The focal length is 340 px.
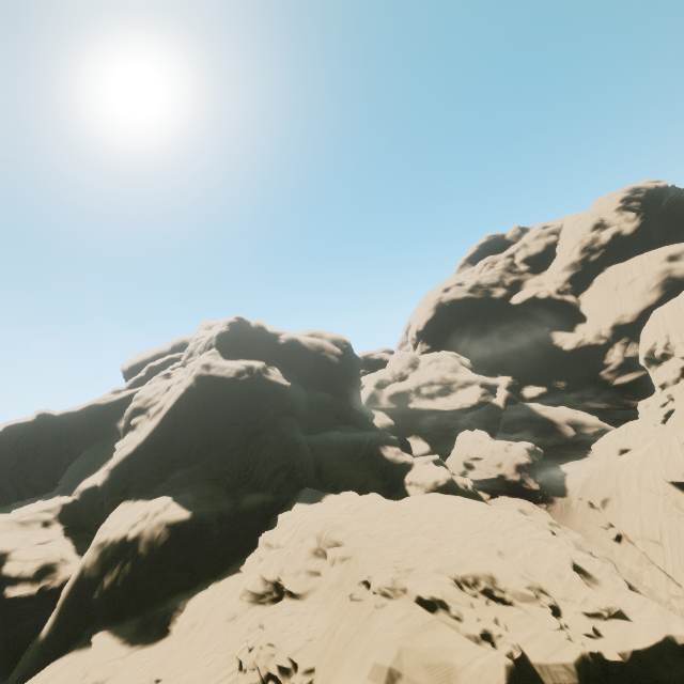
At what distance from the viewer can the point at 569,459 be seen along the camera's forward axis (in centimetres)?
6556

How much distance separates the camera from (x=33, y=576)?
28.7 m

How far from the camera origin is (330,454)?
47.8 metres

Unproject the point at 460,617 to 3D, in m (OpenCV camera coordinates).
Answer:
(5.90, 13.74, 17.08)

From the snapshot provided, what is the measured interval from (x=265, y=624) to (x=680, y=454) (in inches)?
1796

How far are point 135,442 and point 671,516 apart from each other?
60321mm

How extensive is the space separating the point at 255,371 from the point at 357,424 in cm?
2331

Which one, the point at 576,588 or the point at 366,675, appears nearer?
the point at 366,675

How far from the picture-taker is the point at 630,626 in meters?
19.6

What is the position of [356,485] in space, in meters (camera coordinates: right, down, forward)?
(1.90, 18.91, 45.00)

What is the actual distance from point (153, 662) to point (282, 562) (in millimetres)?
9604

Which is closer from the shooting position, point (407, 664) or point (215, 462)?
point (407, 664)

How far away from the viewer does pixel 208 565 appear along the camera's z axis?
31688 mm

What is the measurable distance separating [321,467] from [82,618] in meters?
26.3

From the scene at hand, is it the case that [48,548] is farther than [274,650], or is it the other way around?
[48,548]

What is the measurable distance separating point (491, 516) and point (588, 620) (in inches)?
419

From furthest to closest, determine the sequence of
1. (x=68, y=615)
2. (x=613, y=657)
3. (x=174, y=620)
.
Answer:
(x=68, y=615), (x=174, y=620), (x=613, y=657)

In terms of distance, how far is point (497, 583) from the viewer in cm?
2119

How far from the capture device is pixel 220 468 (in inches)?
1618

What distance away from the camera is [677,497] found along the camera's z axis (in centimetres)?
3750

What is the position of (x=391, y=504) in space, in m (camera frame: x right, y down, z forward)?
(4.96, 16.28, 34.16)

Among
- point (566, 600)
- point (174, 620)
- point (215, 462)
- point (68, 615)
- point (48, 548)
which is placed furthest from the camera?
point (215, 462)

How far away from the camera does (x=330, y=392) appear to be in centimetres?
6431
